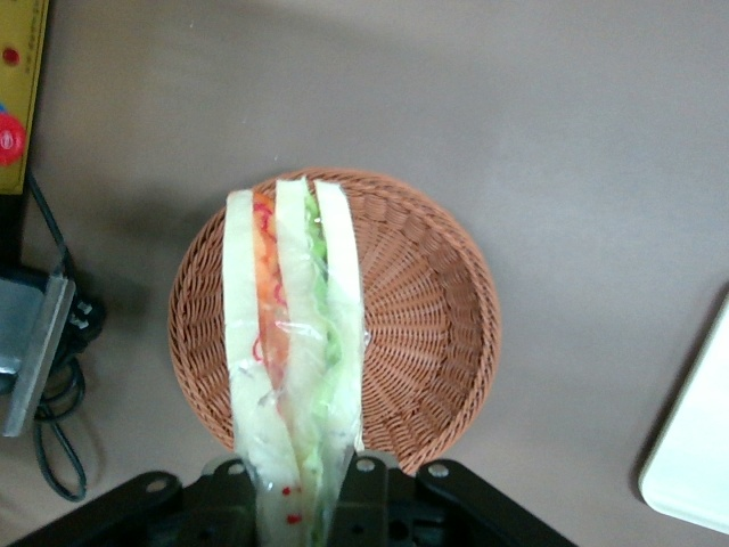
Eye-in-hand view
Which lies at the greater depth: the spot at pixel (134, 448) or the spot at pixel (472, 285)? Answer in a sentence. -> Comparing the spot at pixel (472, 285) and the spot at pixel (134, 448), the more distant object is the spot at pixel (134, 448).
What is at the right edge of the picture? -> It is a flat white object with a rounded corner, only partly in view.
How far into the scene is the spot at pixel (337, 472), counting from the camera? A rough figure will do. Answer in a sentence. -> The estimated depth of the spot at pixel (337, 472) from the camera is 116 millimeters.
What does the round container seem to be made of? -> It seems to be made of woven wicker.
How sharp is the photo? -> Slightly soft and grainy
Is it the case that the spot @ (294, 354) lies farther from the camera than the spot @ (423, 319)? Return a boolean. -> False
Measure the straight-line distance from the spot @ (423, 319) to the spot at pixel (149, 75). A rough figure will do. Answer in a sentence. -> As the crow flies, the spot @ (423, 319) to the spot at pixel (149, 75) is 341 millimeters.
